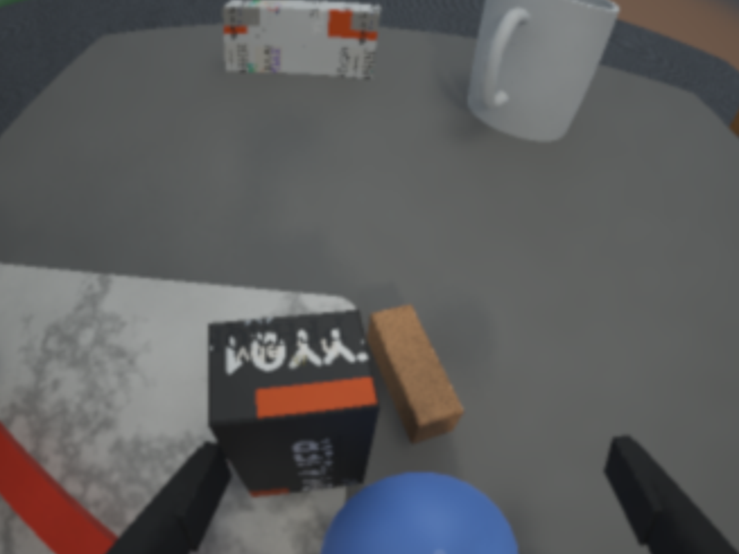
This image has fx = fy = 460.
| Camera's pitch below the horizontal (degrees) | 49° |
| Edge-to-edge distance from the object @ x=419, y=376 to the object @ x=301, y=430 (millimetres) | 18 millimetres |
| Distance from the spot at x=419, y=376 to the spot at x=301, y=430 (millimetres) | 68 millimetres |
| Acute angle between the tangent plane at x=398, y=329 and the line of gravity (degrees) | 90° |
